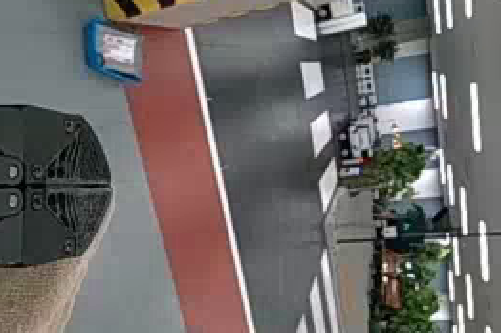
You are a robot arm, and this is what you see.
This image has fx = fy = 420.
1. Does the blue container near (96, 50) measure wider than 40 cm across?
No.
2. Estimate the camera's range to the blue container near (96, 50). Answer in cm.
180 cm.
